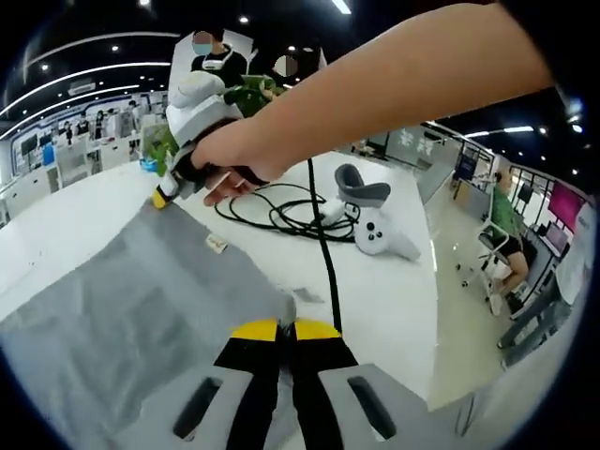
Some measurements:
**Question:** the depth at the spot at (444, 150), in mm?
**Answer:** 4515 millimetres.

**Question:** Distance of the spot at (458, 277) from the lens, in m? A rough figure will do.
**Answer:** 1.62 metres.

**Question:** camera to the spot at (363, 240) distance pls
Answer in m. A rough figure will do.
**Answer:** 0.33 metres.

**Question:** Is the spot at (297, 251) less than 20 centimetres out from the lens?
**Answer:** No.

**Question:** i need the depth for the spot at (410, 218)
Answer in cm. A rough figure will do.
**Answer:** 51 centimetres.

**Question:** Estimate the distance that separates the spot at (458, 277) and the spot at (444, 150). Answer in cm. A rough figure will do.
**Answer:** 503 centimetres.

